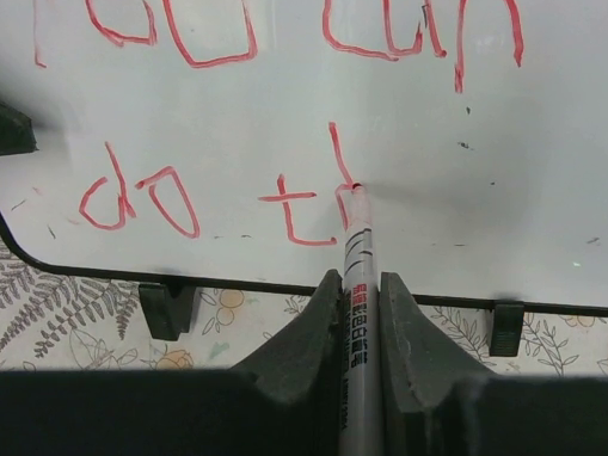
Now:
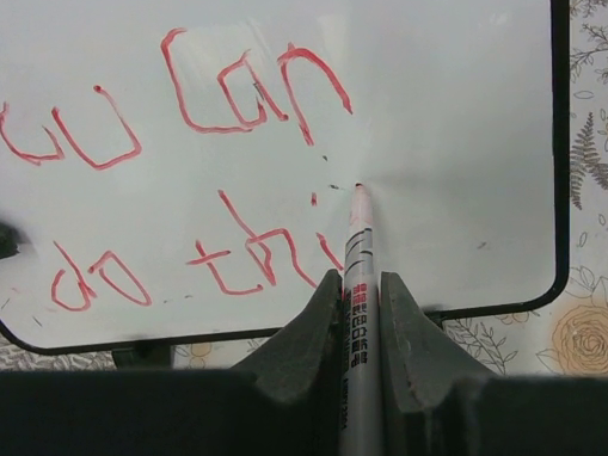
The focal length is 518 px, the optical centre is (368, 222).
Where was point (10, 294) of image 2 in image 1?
[28, 194]
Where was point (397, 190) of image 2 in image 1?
[533, 163]
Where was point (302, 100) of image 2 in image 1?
[470, 38]
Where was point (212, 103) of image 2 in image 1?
[363, 17]
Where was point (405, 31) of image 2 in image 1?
out of view
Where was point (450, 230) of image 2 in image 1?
[571, 218]
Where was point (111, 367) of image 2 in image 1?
[127, 303]
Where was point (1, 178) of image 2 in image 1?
[65, 54]
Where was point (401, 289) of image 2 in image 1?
on the gripper
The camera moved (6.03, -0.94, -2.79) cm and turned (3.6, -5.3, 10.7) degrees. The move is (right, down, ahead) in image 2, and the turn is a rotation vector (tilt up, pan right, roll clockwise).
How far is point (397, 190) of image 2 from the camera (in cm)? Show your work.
In image 1: (533, 163)
Lens distortion: small
With the camera's turn undone = (533, 163) rotated by (-3.6, 5.3, -10.7) degrees = (575, 159)
Disparity in x = 575 − 397 = 178 px
Pixels from centre = 575 − 368 = 207 px
Depth = (focal length × move right − pixels from centre × move ahead) ÷ disparity = (518 × 6.03 − 207 × (-2.79)) ÷ 178 = (3123.54 − (-577.53)) ÷ 178 = 3701.07 ÷ 178 = 20.8 cm
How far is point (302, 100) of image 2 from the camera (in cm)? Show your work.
In image 1: (470, 38)
Lens distortion: small
With the camera's turn undone = (470, 38) rotated by (-3.6, 5.3, -10.7) degrees = (485, 51)
Disparity in x = 485 − 302 = 183 px
Pixels from centre = 485 − 368 = 117 px
Depth = (focal length × move right − pixels from centre × move ahead) ÷ disparity = (518 × 6.03 − 117 × (-2.79)) ÷ 183 = (3123.54 − (-326.43)) ÷ 183 = 3449.97 ÷ 183 = 18.9 cm
